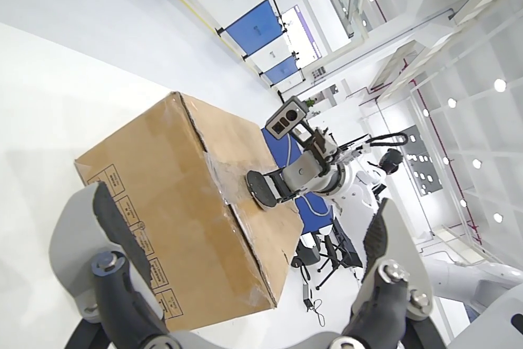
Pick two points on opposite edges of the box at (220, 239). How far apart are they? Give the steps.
True span: about 23.3 cm
Endpoints: (146, 111), (261, 310)
Span in the image = sqrt((261 - 146)^2 + (310 - 111)^2) = 230 px
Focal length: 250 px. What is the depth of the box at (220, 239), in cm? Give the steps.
Distance = focal length * true span / span in the image = 250 * 23.3 / 230 = 25.3 cm
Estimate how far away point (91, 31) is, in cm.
147.9
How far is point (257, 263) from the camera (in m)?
0.254
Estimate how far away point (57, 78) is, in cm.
32.3
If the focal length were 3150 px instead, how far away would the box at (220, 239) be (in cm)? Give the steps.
Distance = focal length * true span / span in the image = 3150 * 23.3 / 230 = 319.1 cm
